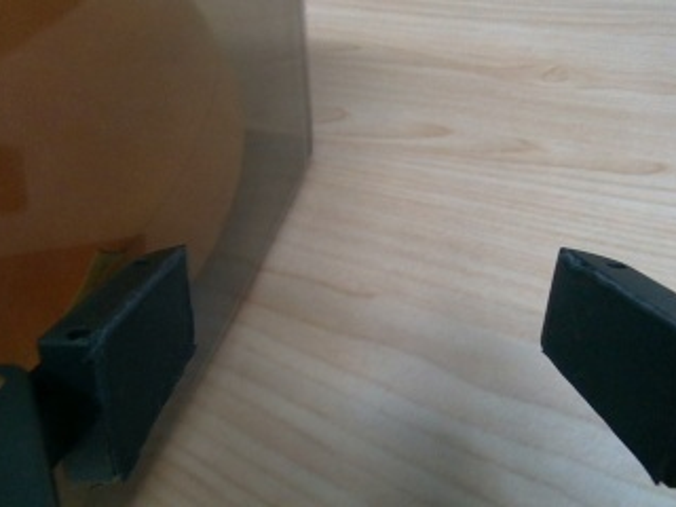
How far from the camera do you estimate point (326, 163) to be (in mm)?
200

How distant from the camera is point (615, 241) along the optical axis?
16.1 cm

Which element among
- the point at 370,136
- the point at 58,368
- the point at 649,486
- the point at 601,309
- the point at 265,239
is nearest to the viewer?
the point at 58,368

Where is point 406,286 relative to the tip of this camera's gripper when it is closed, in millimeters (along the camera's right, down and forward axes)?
(18, 5, 44)

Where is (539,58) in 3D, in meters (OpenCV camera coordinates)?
(0.104, -0.101, 0.239)

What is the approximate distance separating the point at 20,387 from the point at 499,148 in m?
0.187

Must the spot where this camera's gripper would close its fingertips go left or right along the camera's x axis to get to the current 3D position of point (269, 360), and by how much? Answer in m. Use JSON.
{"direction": "left", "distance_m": 0.027}

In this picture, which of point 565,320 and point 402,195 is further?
point 402,195

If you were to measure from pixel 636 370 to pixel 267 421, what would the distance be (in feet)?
0.306

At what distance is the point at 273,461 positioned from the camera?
124mm

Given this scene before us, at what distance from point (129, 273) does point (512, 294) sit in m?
0.117

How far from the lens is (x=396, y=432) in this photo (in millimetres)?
127

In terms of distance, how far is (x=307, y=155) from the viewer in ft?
0.659

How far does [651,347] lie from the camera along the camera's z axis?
2.85 inches

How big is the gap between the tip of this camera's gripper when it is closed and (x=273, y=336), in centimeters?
4.9

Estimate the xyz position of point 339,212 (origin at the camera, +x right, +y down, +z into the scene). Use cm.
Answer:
(0.0, -1.6, 18.1)

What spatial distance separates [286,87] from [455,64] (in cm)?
11.1

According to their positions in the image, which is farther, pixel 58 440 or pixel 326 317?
pixel 326 317

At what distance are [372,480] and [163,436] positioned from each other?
61 mm

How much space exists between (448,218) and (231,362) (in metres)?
0.094

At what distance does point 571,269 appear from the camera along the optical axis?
0.300ft

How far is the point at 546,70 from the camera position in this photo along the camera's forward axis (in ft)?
0.757

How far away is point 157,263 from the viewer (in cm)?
8.8

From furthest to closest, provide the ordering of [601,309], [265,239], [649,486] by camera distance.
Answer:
[265,239] → [649,486] → [601,309]

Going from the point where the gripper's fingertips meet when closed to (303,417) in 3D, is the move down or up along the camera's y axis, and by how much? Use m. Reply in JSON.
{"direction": "down", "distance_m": 0.040}

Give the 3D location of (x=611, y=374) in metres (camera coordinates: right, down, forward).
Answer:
(0.047, 0.021, 0.081)

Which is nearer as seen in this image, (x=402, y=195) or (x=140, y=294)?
(x=140, y=294)
